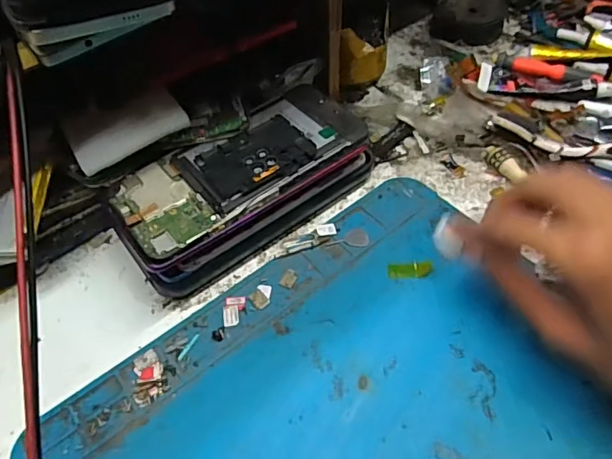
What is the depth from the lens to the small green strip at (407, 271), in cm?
31.6
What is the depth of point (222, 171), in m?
0.315
